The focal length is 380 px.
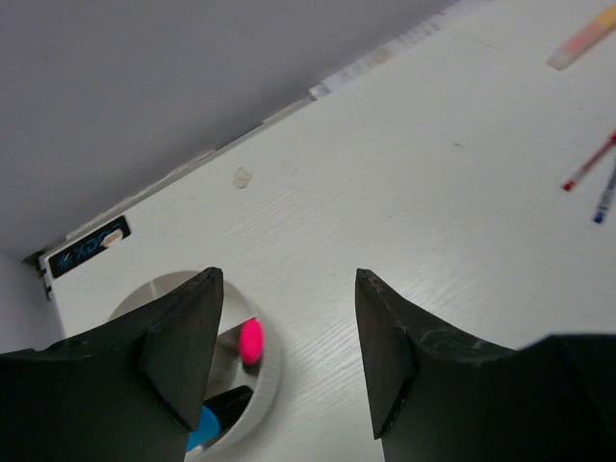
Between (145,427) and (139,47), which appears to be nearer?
(145,427)

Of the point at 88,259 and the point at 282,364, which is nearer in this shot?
the point at 282,364

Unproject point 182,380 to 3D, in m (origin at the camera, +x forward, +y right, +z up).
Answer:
(0.100, -0.031, -0.039)

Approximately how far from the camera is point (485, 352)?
0.223 ft

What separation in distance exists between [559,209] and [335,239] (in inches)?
9.47

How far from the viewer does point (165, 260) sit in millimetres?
450

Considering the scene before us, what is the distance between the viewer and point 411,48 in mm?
531

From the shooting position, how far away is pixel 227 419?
0.285 meters

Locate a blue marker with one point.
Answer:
(200, 428)

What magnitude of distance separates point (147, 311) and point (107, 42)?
1.179 feet

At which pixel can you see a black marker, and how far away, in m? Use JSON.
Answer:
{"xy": [229, 404], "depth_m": 0.290}

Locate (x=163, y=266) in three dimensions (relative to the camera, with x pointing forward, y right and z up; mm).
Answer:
(448, -163, -37)

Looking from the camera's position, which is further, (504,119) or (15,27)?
(504,119)

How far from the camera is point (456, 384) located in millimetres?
50

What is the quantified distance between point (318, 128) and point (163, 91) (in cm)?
19.4

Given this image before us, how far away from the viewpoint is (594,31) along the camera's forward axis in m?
0.481

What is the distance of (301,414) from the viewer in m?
0.356

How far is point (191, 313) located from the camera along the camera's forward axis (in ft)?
0.351

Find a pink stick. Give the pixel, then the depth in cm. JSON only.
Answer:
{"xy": [250, 340], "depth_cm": 28.1}

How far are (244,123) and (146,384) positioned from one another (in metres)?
0.494
